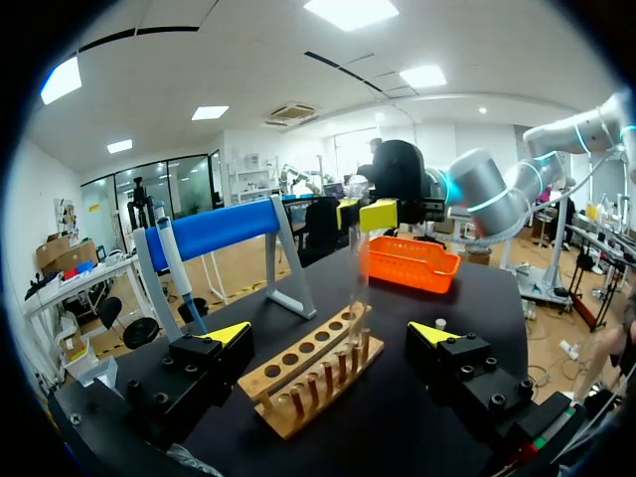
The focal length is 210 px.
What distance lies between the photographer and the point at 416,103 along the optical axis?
3.06m

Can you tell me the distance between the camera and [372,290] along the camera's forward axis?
55.5 cm

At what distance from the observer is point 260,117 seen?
363.9cm

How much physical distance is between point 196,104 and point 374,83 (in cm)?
282.6

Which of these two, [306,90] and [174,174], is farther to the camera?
[174,174]

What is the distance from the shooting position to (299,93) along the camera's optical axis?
278.5 cm

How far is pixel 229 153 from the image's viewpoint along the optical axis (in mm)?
4048

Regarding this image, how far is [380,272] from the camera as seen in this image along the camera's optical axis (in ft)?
1.98

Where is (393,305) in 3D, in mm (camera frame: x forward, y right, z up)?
(481, 156, -137)

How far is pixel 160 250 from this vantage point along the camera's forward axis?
249 millimetres

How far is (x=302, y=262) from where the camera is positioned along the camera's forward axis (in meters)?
1.55

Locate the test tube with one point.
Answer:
(357, 283)

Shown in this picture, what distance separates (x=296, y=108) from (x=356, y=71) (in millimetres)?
1674

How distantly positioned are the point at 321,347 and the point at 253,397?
0.11 m

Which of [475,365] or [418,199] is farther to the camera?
[418,199]

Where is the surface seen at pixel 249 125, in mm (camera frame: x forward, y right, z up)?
(4018, -1802, 2833)

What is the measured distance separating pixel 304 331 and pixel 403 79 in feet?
11.41

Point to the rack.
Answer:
[289,393]

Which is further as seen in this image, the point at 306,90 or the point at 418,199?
the point at 306,90
